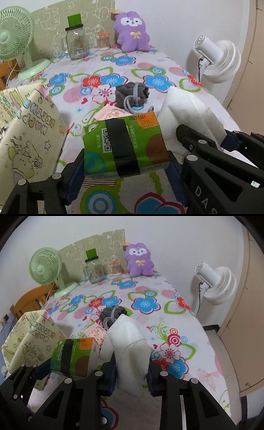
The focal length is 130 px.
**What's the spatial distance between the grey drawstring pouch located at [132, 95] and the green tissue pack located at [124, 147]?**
13.3 cm

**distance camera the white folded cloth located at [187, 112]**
12.2 cm

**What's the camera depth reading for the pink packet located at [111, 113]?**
21.4 cm

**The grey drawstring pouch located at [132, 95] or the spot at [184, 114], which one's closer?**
the spot at [184, 114]

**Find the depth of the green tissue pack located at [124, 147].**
10.1 cm

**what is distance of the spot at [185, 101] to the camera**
12.8 cm

